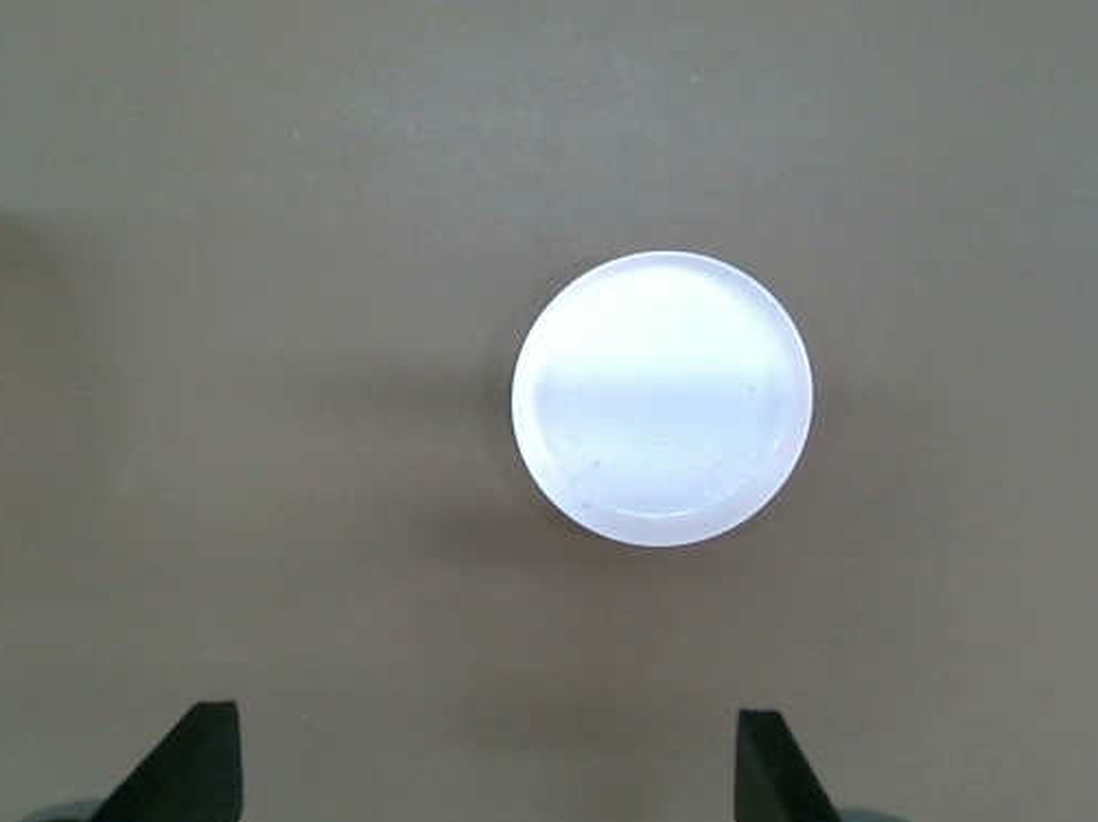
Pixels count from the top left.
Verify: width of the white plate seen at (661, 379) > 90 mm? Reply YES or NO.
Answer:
YES
